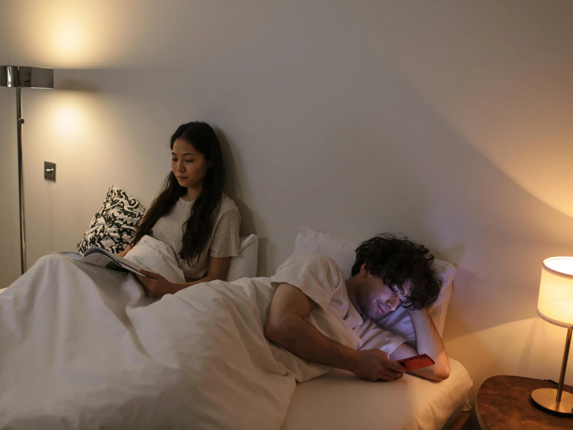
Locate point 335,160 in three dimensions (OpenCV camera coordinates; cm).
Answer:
(20, -22, 196)

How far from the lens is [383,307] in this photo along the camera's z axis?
1.75 metres

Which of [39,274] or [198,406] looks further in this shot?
[39,274]

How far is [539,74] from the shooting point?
153 centimetres

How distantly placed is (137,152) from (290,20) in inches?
44.0

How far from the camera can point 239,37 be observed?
7.10 feet

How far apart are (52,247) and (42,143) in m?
0.66

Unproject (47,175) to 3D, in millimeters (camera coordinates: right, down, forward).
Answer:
(-1490, -247, 3051)

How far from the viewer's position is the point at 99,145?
2.78 metres

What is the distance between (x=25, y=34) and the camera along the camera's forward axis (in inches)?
117

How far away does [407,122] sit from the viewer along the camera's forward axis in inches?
70.0

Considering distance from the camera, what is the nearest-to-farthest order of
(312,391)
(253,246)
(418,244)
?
(312,391) → (418,244) → (253,246)

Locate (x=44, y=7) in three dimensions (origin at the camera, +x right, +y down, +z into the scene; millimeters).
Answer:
(-1418, -1215, 2867)

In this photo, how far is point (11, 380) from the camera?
119 cm

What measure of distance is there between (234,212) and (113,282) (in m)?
0.65

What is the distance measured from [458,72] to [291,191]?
2.64 ft

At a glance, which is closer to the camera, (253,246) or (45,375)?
(45,375)

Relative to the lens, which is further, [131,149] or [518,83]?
[131,149]

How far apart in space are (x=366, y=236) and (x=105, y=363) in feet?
3.57

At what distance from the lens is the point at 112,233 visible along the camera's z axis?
8.10 feet

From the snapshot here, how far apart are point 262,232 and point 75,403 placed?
1.26 meters

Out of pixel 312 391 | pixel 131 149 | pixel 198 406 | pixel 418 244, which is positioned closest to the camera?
pixel 198 406

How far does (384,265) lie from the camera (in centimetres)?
166
